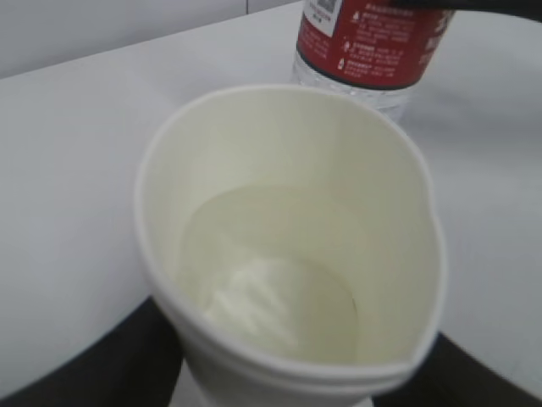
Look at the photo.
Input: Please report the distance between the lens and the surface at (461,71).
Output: Around 420mm.
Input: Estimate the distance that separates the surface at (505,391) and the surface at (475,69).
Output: Around 419mm.
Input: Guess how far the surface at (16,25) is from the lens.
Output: Around 377mm.
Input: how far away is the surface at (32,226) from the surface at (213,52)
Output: Around 258mm.
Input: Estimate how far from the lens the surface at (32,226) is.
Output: Around 225mm.
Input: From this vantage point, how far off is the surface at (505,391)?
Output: Around 71mm.
